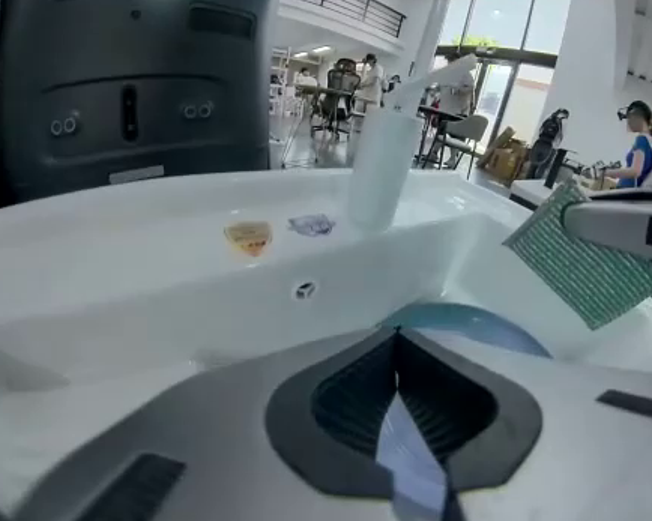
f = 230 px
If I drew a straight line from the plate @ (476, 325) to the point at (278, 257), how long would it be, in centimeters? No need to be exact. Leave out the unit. 28
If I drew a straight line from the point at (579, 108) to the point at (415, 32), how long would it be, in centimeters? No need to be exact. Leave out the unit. 459
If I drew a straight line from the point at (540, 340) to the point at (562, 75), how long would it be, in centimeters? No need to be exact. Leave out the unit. 498
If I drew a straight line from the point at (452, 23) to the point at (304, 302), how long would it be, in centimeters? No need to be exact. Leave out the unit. 710
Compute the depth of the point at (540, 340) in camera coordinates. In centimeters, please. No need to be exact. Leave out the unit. 23
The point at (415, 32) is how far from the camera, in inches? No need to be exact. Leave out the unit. 147
